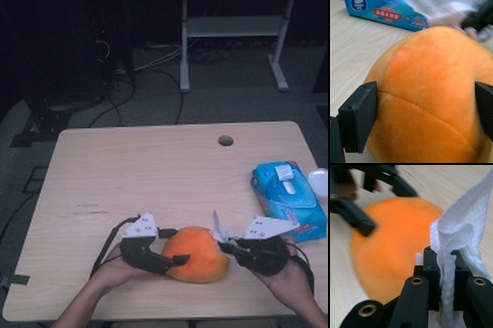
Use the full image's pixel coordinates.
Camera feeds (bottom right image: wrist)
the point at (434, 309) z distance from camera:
3 in
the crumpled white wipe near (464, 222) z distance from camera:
4 in
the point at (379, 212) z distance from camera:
6 in
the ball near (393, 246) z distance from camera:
5 in
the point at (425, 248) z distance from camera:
4 in
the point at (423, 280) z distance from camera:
3 in
